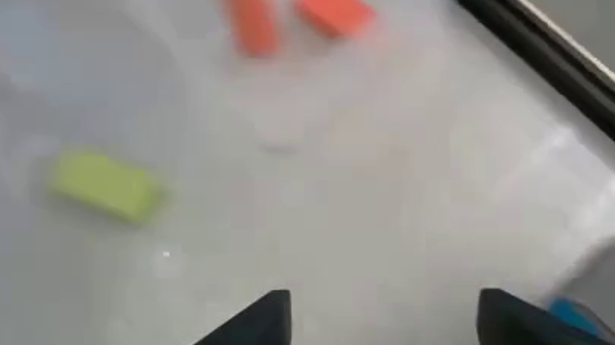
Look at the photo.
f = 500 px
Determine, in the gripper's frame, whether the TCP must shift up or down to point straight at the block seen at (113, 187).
Down

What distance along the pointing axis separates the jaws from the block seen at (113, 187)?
7.8 inches

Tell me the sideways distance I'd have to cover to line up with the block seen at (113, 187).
Left by 6.1 inches

